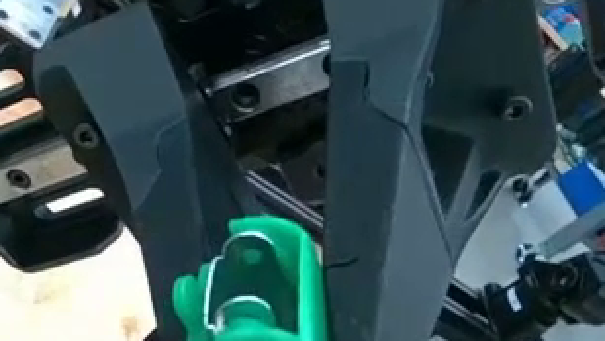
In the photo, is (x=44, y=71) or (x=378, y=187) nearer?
(x=378, y=187)

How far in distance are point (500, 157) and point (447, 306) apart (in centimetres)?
67.4

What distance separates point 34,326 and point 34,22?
0.300m

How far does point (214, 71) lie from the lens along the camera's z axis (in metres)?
0.140

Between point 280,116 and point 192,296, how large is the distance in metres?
0.077

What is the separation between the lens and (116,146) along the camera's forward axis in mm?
106

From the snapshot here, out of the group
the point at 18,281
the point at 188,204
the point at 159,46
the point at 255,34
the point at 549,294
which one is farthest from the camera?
the point at 549,294

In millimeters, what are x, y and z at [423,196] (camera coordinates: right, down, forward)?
(16, 4, 90)

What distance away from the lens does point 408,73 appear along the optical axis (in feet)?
0.310

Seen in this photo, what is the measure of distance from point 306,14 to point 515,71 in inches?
1.67

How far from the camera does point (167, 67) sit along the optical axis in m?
0.111

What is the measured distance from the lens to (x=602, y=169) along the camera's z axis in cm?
412.2

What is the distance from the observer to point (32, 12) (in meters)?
0.552

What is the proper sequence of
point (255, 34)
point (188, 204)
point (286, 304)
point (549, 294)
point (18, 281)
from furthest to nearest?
point (549, 294) > point (18, 281) > point (255, 34) > point (188, 204) > point (286, 304)

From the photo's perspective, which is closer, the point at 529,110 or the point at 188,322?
the point at 188,322

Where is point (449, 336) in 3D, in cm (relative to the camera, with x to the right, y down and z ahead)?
(17.4, 20.1, 78.6)

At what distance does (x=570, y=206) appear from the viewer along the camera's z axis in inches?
161.16

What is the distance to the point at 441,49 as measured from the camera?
0.386ft

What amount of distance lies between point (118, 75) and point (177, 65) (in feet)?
0.035

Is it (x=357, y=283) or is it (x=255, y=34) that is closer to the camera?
(x=357, y=283)

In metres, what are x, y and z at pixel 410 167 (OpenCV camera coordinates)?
(0.014, 0.000, 0.088)

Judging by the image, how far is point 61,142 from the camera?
0.491 ft
